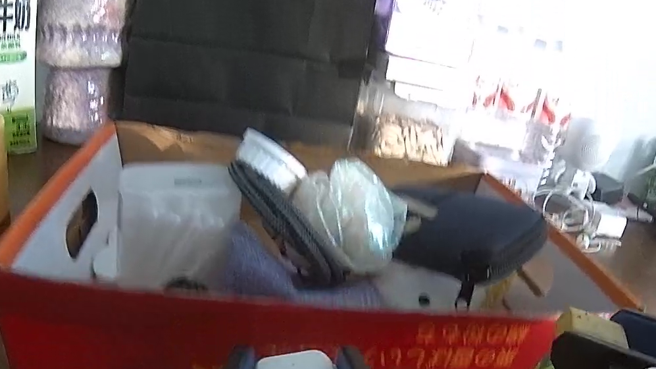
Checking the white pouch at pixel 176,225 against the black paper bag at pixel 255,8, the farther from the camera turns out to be the black paper bag.
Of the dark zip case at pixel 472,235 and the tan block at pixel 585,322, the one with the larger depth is the dark zip case.
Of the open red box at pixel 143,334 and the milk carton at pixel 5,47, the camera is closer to the open red box.
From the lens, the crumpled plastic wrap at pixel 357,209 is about 25.3 centimetres away.
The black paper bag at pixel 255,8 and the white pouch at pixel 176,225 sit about 33.0 centimetres from each other.
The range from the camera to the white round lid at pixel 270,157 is 25.7 centimetres.
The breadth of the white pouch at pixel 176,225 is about 5.9 centimetres.
